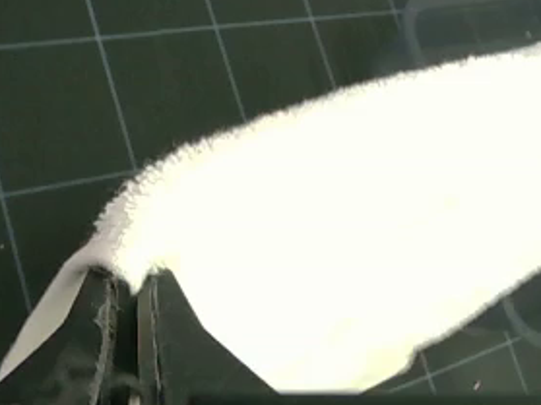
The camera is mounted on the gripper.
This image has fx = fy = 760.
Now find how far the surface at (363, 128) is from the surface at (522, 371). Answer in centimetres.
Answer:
61.0 centimetres
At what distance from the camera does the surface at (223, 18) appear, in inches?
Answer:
25.2 inches
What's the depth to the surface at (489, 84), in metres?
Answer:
0.187 metres
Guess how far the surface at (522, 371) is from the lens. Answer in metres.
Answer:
0.726 metres
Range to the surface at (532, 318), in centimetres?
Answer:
67.2 centimetres
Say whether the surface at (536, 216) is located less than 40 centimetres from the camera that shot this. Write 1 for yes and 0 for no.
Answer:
1
